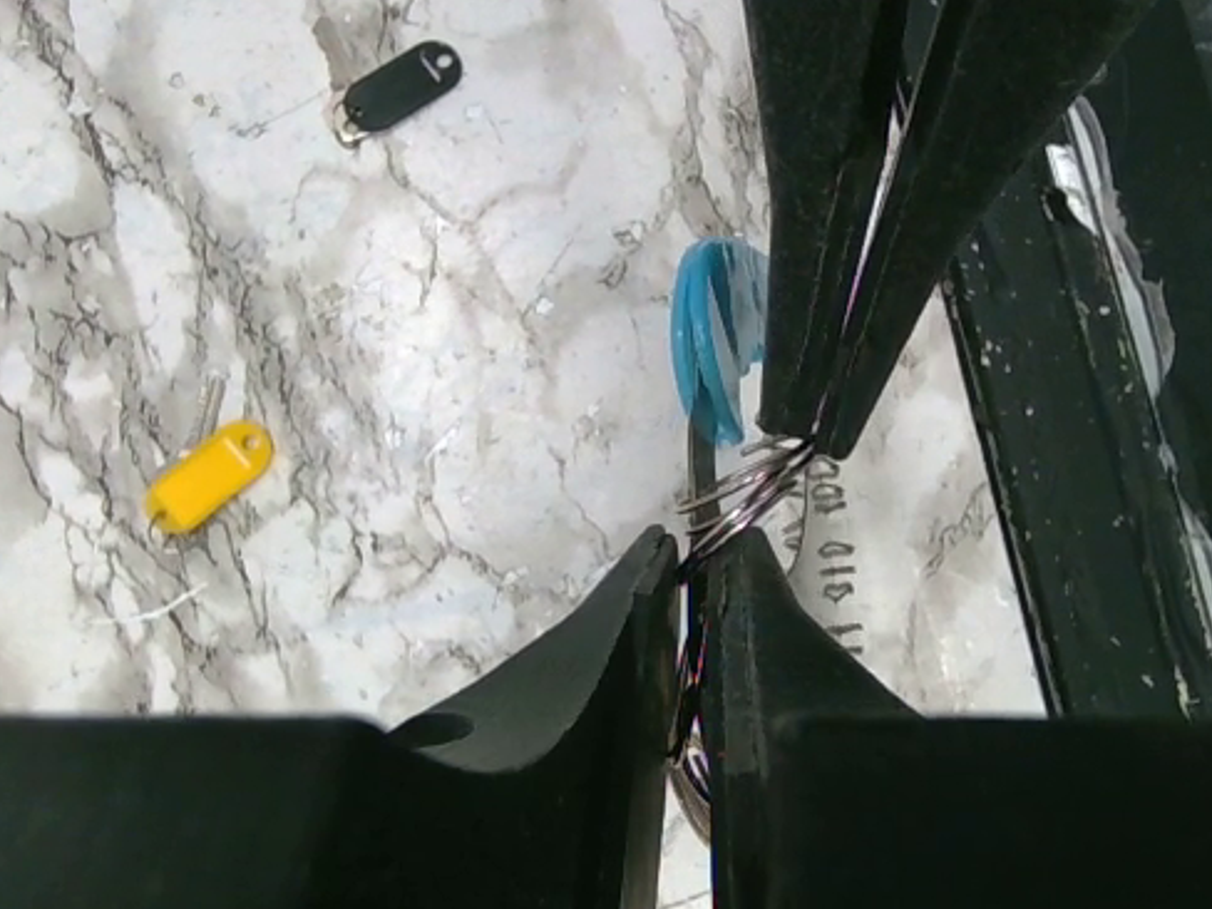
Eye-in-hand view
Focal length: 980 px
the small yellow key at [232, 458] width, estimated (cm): 2
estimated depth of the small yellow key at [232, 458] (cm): 35
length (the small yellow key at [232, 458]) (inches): 2
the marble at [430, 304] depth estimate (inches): 14
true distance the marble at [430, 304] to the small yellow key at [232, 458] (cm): 9
